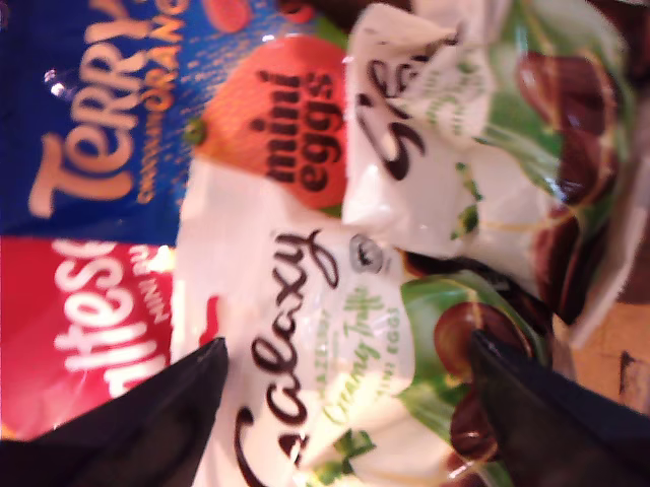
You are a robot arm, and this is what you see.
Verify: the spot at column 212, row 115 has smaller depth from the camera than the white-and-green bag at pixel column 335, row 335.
No
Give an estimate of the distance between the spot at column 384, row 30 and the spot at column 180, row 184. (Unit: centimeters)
8.3
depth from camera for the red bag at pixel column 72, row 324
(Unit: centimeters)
13.8
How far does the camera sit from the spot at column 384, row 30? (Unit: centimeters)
15.1
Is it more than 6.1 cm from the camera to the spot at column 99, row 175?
Yes
